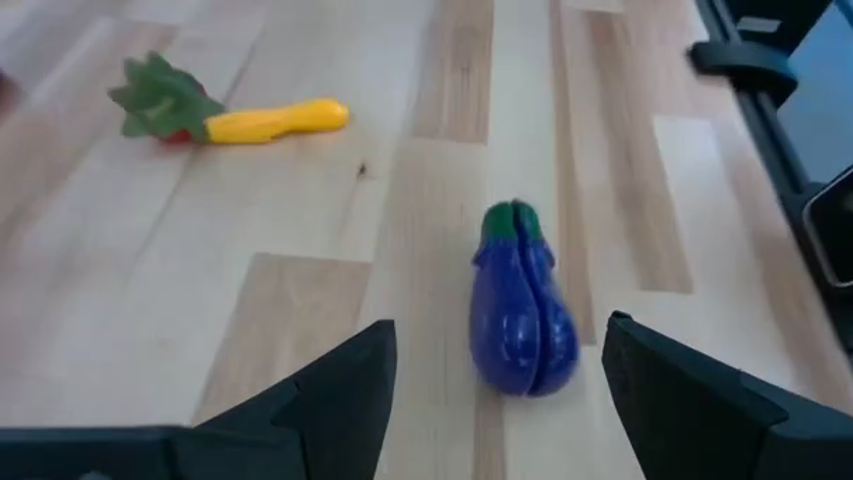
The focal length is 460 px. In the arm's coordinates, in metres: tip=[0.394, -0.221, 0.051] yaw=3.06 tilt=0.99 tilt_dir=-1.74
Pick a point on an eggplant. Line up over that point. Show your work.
Eggplant: pixel (522, 316)
Where the gripper would land: (466, 409)
Error right in the picture ≈ 0.013 m
Error up in the picture ≈ 0.017 m
Picture right, in the arm's axes = (cos(yaw), sin(yaw)) = (cos(3.06), sin(3.06)) = (-0.997, 0.082)
Picture up, in the arm's axes = (-sin(yaw), cos(yaw)) = (-0.082, -0.997)
Move = error right × picture right + error up × picture up = 0.013 × (-0.997, 0.082) + 0.017 × (-0.082, -0.997) = (-0.014, -0.016) m
Target = tip + move = (0.394, -0.221) + (-0.014, -0.016) = (0.380, -0.237) m
Distance to move = √((-0.014)² + (-0.016)²) = 0.021 m
Already lined up (within 0.02 m)? 0.021 ≥ 0.02, so no
